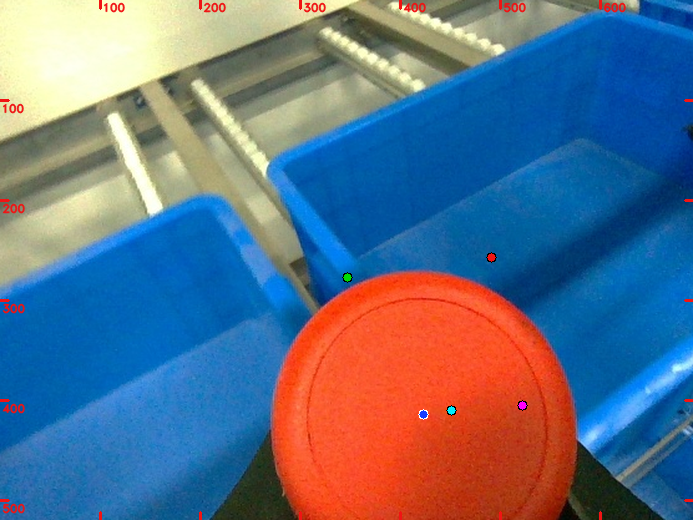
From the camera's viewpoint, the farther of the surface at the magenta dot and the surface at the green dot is the surface at the green dot.
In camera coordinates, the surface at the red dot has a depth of 21 inches.
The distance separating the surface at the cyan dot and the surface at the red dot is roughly 19 inches.
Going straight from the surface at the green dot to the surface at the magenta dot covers 11 inches.
